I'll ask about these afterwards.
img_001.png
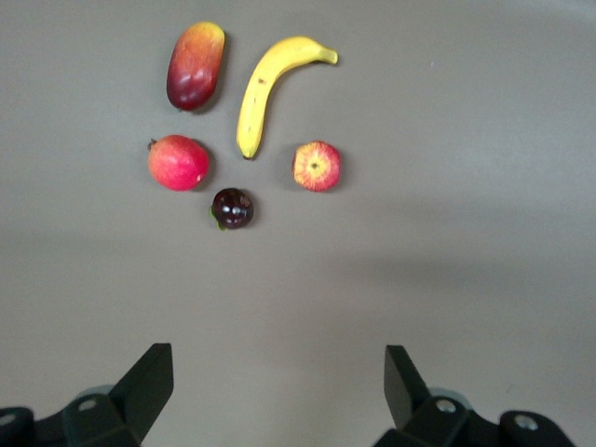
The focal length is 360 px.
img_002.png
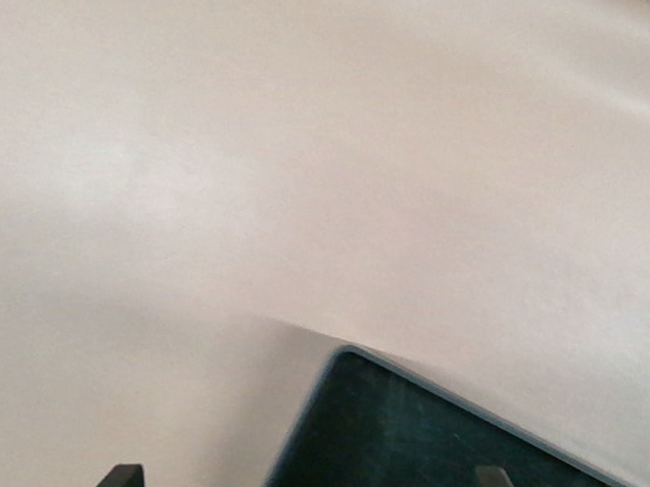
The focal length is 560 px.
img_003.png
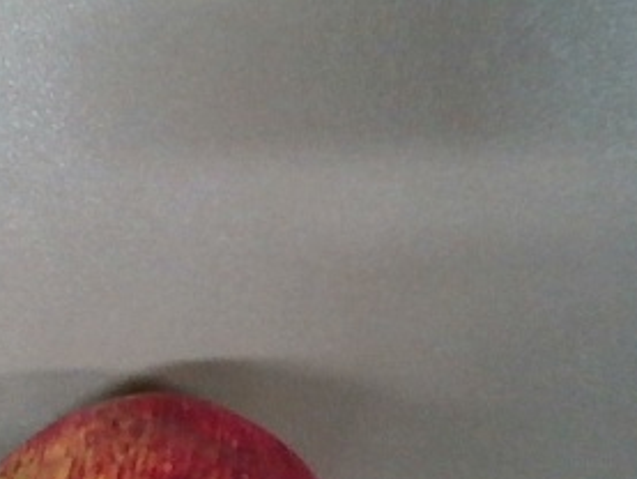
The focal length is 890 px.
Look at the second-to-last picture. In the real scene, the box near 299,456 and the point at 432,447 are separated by 4.3 in, point to point.
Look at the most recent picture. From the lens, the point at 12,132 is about 6.7 in away.
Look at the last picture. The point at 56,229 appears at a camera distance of 6.8 in.
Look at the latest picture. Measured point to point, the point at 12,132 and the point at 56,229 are 0.8 in apart.
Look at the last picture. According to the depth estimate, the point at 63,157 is 6.7 in from the camera.
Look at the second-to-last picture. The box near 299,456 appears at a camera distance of 17.5 in.
